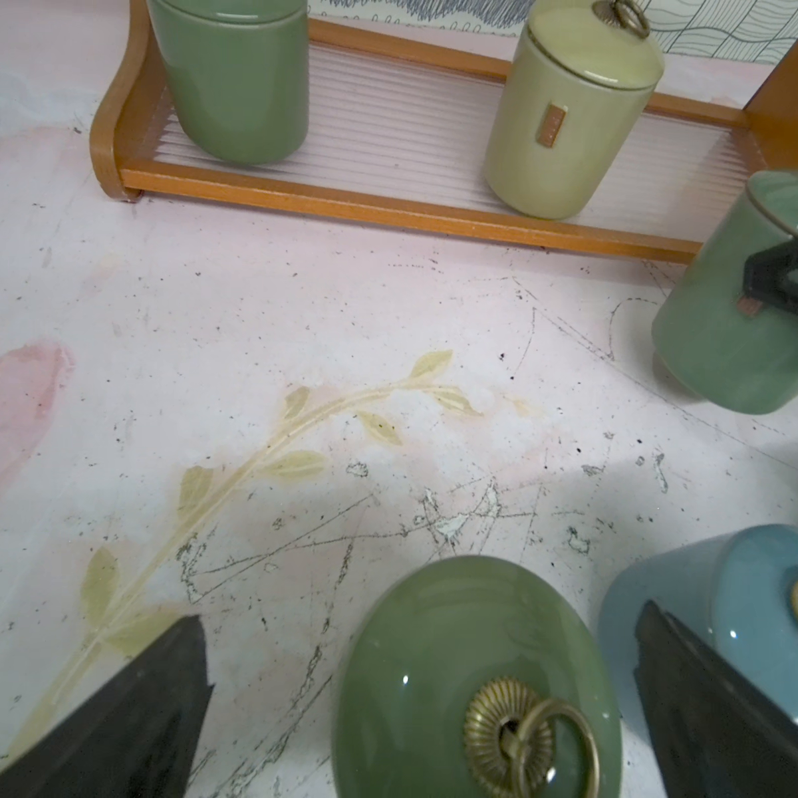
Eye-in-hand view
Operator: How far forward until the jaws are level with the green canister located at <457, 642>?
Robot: 1.1 cm
